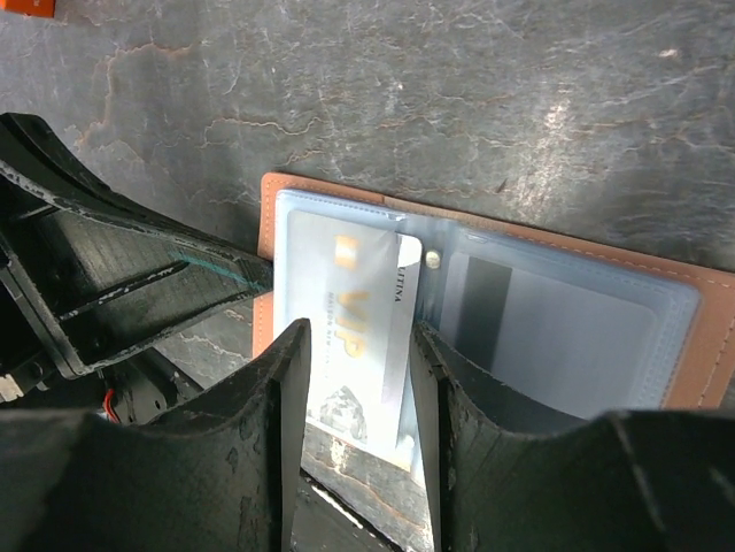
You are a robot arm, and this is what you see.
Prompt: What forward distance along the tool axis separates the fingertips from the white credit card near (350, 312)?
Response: 1.2 cm

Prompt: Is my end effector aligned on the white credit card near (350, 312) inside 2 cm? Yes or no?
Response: Yes

